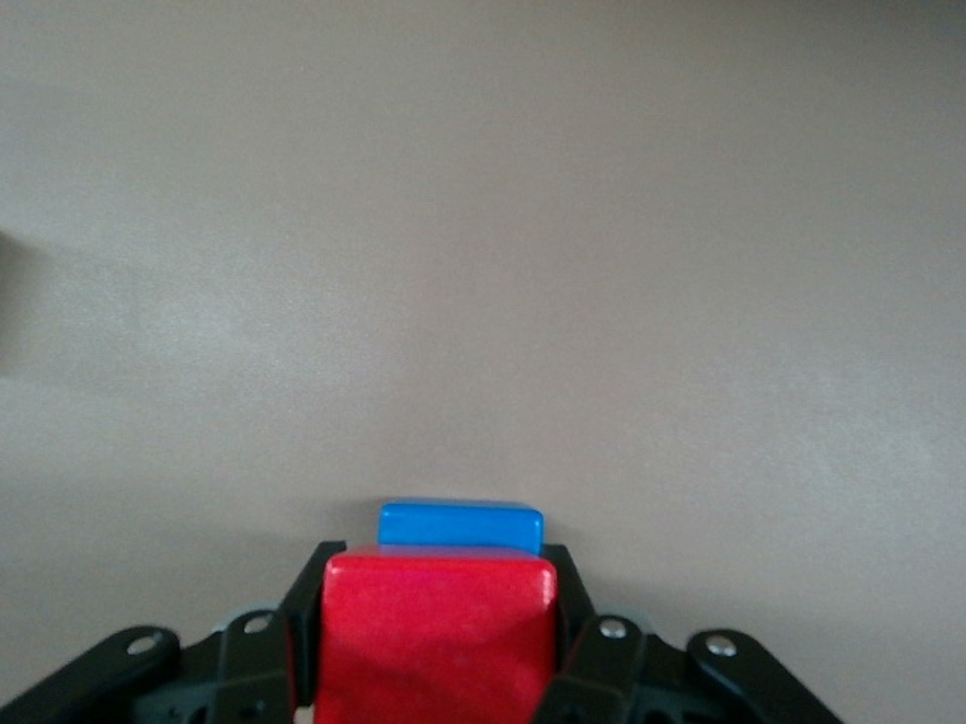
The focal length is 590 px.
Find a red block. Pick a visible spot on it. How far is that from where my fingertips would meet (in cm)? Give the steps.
Where the fingertips would meet: at (448, 576), depth ≈ 16.4 cm
Red block: at (436, 635), depth ≈ 12.4 cm
Forward = object depth - fingertip depth = 12.4 - 16.4 = -4.0 cm
Right of the fingertips ≈ 0.0 cm
Down from the fingertips ≈ -0.2 cm
Total distance = sqrt(forward^2 + right^2 + down^2) = sqrt((-4.0)^2 + 0.0^2 + (-0.2)^2) = 4.0 cm
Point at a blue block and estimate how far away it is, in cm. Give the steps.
Location: (461, 527)
Edges: (380, 520), (544, 530)
Size in pixels = sqrt((544 - 380)^2 + (530 - 520)^2) = 164 px
Real size ≈ 4.9 cm
Depth = focal length * real size / size in pixels = 590 * 4.9 / 164 = 17.6 cm
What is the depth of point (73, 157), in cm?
23.4
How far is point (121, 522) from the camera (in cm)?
21.2
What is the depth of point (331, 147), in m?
0.24
